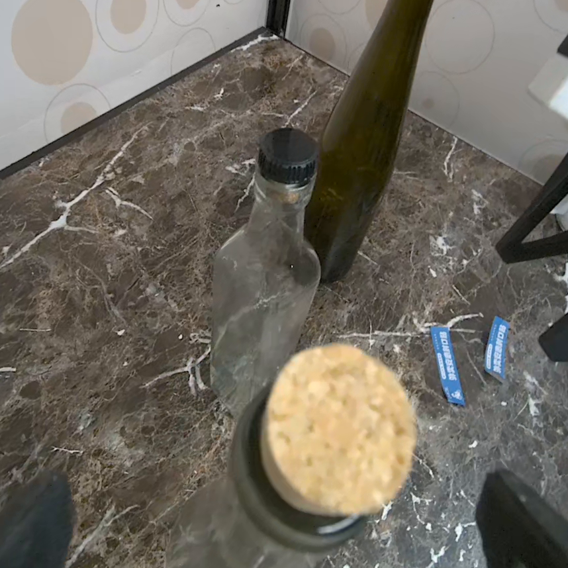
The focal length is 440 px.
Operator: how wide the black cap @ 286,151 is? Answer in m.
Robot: 0.027 m
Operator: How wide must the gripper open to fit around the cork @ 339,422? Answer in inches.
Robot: 0.9 in
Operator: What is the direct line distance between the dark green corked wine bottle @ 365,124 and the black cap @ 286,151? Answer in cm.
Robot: 16.9 cm
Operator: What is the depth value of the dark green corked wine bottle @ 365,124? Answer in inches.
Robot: 13.8 in
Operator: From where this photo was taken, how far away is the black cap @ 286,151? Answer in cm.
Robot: 20.3 cm
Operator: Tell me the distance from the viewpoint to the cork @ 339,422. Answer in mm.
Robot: 64 mm
